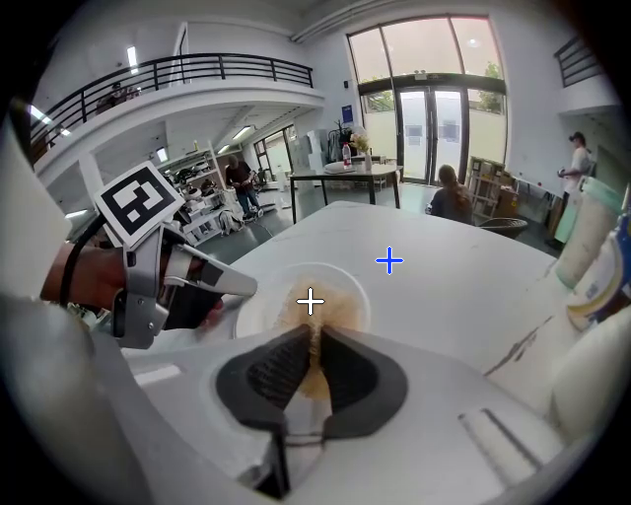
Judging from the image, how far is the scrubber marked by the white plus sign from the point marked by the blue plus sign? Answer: 153 mm
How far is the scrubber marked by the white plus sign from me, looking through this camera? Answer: 114 mm
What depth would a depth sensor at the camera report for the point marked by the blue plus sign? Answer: 211 mm
